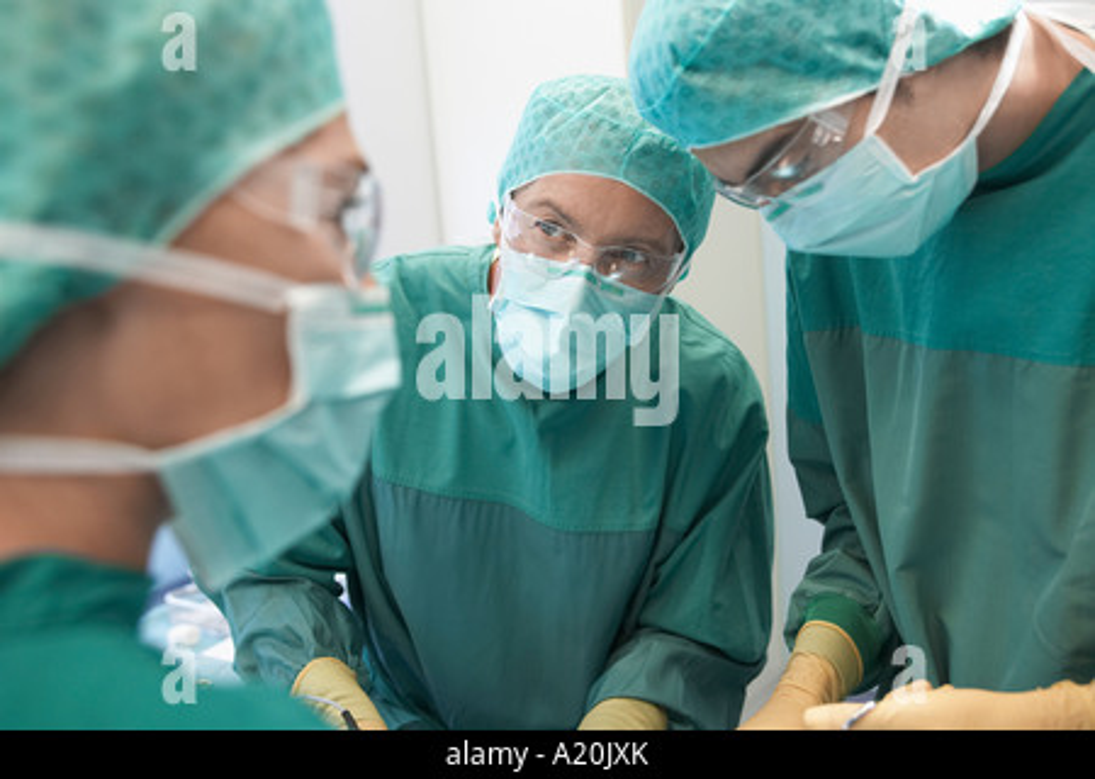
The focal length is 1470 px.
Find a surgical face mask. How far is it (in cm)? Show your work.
Position in the image: (565, 320)
Endpoints: (492, 307), (646, 334)
Apparent span = √((646 − 492)² + (334 − 307)²) = 156 px
Actual span ≈ 13.1 cm
Distance = focal length × actual span / apparent span = 1470 × 13.1 / 156 = 123.4 cm
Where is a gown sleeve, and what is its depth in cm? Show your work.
Position in the image: (293, 612)
Endpoints: (246, 677), (344, 534)
Apparent span = √((344 − 246)² + (677 − 534)²) = 173 px
Actual span ≈ 14.6 cm
Distance = focal length × actual span / apparent span = 1470 × 14.6 / 173 = 124.1 cm
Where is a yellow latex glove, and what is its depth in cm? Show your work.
Position in the image: (811, 677)
Endpoints: (762, 729), (848, 636)
Apparent span = √((848 − 762)² + (729 − 636)²) = 127 px
Actual span ≈ 10.4 cm
Distance = focal length × actual span / apparent span = 1470 × 10.4 / 127 = 120.4 cm
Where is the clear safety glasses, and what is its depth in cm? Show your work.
Position in the image: (590, 254)
Endpoints: (502, 222), (677, 278)
Apparent span = √((677 − 502)² + (278 − 222)²) = 184 px
Actual span ≈ 15.5 cm
Distance = focal length × actual span / apparent span = 1470 × 15.5 / 184 = 123.8 cm
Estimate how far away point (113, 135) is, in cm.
79.4
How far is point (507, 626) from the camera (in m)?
1.274
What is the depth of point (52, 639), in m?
0.816
